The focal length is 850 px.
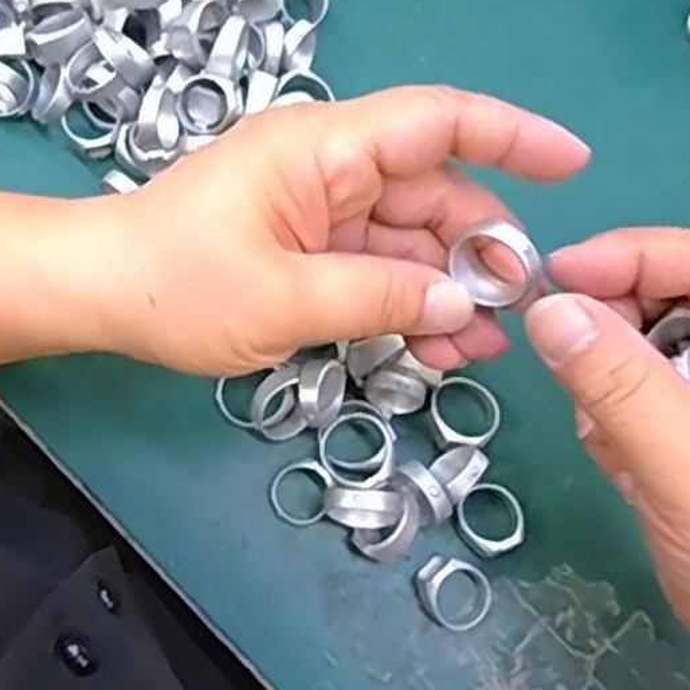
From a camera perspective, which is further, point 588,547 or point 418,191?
point 588,547

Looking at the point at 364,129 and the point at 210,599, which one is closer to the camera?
the point at 364,129

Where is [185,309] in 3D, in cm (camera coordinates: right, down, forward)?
(-4.0, -0.9, 20.6)

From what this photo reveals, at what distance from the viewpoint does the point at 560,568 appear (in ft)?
1.023

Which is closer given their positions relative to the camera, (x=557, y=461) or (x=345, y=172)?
(x=345, y=172)

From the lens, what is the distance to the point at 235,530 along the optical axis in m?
0.299

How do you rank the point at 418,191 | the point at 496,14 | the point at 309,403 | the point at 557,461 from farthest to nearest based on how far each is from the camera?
the point at 496,14
the point at 557,461
the point at 309,403
the point at 418,191

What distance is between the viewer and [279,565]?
0.298 meters

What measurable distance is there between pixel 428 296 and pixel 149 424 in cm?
12.6

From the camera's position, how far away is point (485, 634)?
302 mm

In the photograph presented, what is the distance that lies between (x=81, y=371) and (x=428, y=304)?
0.462 ft

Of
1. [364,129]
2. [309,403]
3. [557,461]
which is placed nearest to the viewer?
[364,129]

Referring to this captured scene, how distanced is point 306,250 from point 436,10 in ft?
0.648

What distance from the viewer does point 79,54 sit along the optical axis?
0.303 metres

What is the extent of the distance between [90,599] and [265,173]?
13.3cm

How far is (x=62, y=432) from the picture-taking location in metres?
0.295

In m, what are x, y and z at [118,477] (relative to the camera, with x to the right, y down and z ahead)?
(-0.081, 0.047, 0.296)

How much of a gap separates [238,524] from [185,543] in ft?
0.064

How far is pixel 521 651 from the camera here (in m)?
0.303

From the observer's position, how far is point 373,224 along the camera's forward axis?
0.242 meters

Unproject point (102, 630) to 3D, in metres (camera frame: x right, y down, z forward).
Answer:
(-0.069, 0.080, 0.235)

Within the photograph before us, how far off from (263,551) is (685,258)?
0.165 metres

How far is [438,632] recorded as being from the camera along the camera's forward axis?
0.301 meters
